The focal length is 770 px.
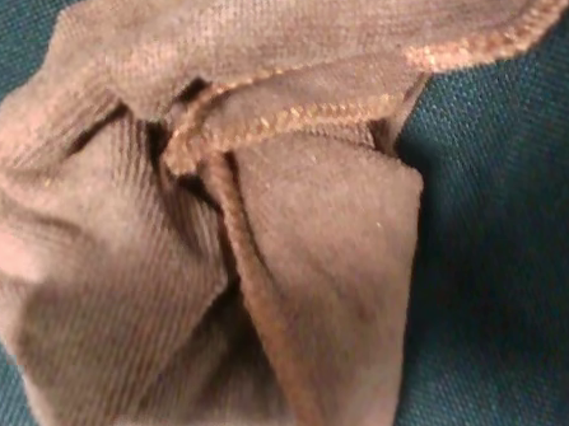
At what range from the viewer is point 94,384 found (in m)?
0.153

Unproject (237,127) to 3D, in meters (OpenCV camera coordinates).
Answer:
(-0.010, -0.018, 0.166)

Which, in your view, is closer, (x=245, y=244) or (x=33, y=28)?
(x=245, y=244)

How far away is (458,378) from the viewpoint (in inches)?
8.87

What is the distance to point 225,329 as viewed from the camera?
0.168m

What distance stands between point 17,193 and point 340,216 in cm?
7.0

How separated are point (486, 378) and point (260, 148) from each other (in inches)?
4.07

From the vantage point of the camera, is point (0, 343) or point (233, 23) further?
point (0, 343)

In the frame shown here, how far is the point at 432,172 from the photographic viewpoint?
21.4 centimetres

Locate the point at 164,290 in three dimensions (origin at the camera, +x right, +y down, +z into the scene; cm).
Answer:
(-2.3, 1.5, 15.2)

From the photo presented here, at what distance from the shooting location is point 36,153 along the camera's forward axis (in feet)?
0.501

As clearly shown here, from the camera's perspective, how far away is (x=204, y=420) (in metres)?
0.170

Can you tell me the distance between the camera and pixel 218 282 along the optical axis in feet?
0.509

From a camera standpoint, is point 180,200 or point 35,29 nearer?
point 180,200

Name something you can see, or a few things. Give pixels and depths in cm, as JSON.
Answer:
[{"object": "cloth", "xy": [209, 196], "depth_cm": 16.4}]

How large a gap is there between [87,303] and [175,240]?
2.1 centimetres

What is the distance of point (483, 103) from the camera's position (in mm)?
210

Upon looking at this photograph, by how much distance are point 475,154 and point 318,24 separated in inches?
3.26
